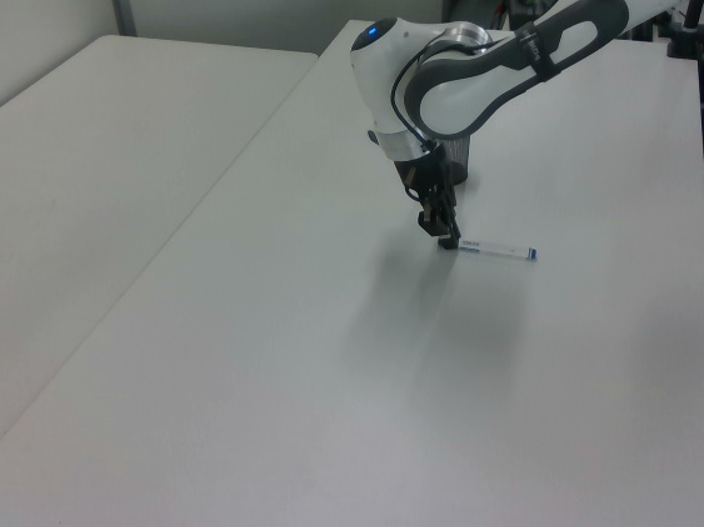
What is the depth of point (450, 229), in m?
1.125
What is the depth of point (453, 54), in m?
0.903
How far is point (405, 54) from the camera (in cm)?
96.9
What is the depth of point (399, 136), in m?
1.021
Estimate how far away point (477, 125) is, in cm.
90.6
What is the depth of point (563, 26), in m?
0.827
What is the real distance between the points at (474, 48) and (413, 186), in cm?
22.6
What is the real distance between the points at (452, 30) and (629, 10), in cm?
21.2
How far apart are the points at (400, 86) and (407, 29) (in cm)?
7.2
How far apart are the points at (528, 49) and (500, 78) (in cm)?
4.3
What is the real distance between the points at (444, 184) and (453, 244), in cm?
9.6
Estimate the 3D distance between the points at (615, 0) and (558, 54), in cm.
7.8
